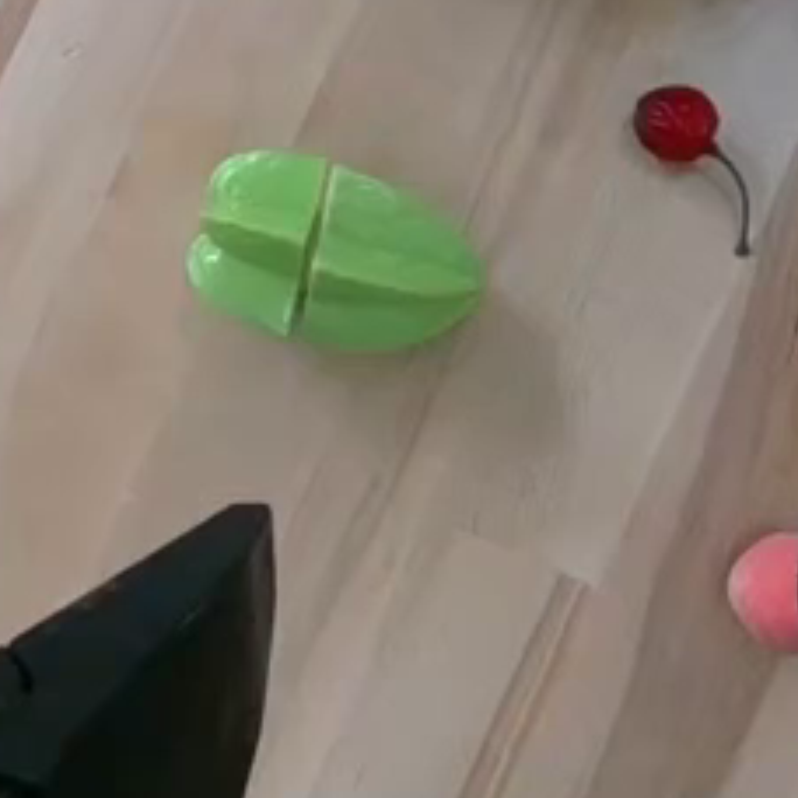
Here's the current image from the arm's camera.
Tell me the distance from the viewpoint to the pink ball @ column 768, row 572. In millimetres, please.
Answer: The camera is 307 mm from the pink ball @ column 768, row 572.
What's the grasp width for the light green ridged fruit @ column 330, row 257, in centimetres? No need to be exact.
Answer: It's about 5 cm across.
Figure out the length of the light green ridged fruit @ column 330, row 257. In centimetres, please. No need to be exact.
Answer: About 8 cm, I think.
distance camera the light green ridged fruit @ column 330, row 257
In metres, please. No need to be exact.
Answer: 0.29 m, roughly.
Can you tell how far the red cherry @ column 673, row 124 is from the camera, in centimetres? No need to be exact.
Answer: Maybe 32 cm.
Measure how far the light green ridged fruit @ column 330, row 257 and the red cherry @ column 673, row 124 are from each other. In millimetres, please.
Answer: Approximately 104 mm.
